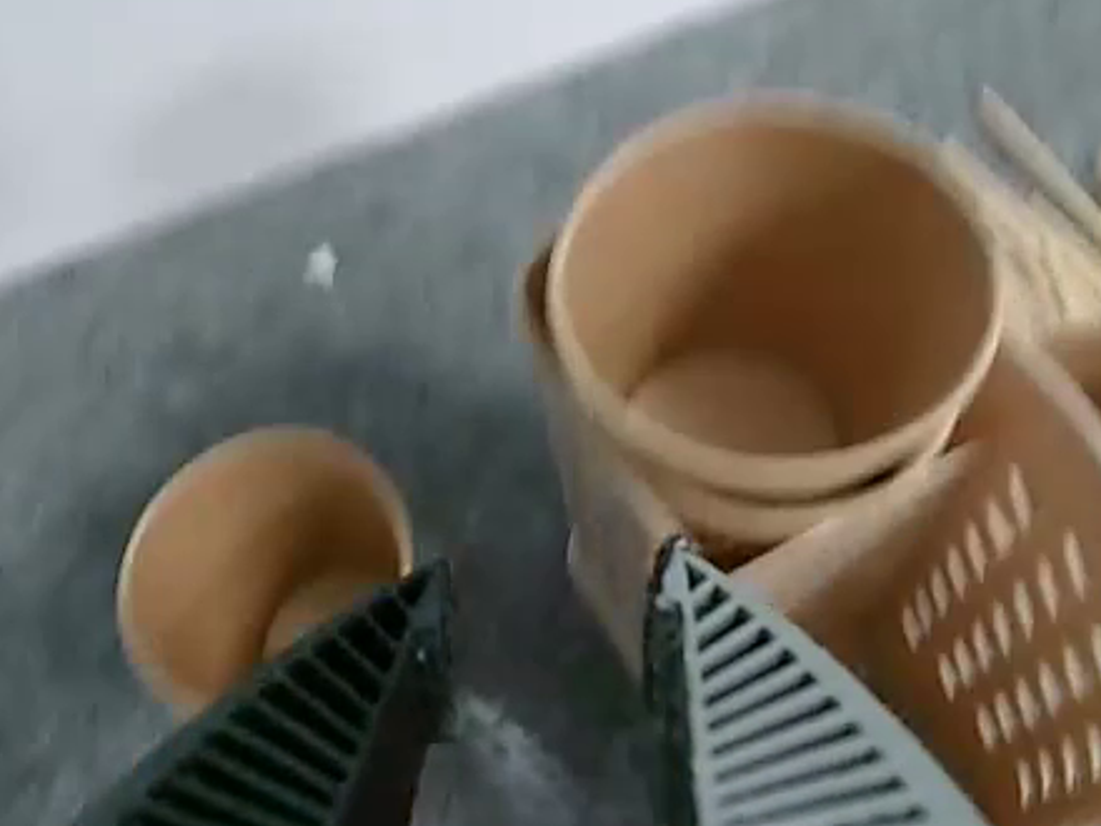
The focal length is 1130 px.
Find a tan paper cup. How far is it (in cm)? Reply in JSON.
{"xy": [279, 524], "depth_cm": 32.0}
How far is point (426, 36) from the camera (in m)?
0.397
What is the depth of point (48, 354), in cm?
41.0
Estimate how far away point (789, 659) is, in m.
0.110
